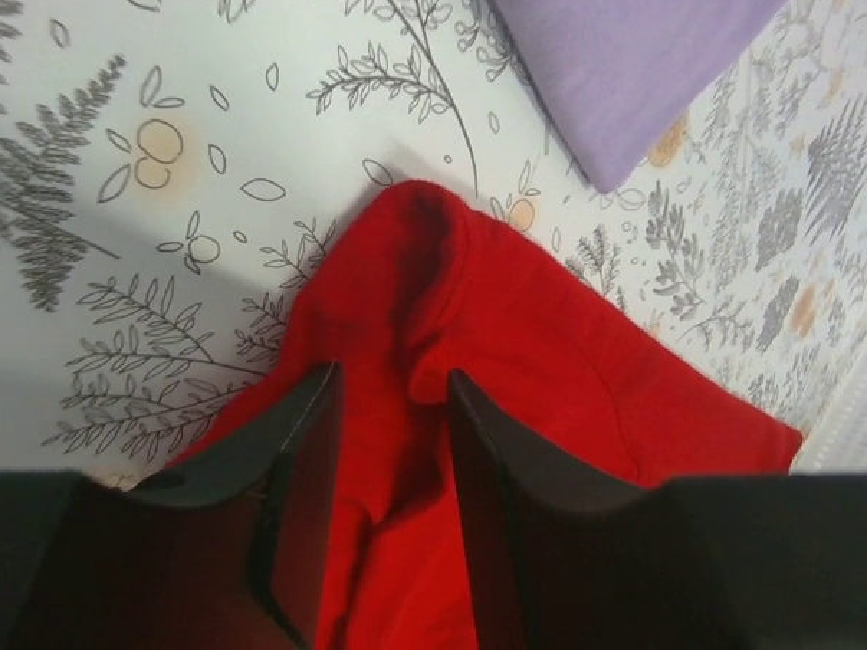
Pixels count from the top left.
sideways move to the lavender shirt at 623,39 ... 6.5 centimeters right
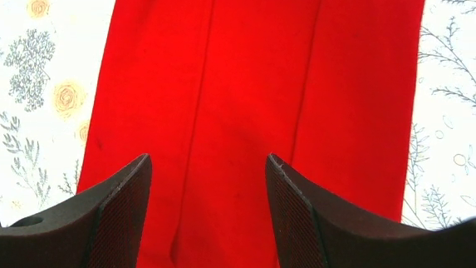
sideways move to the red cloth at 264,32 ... 4.7 centimeters right
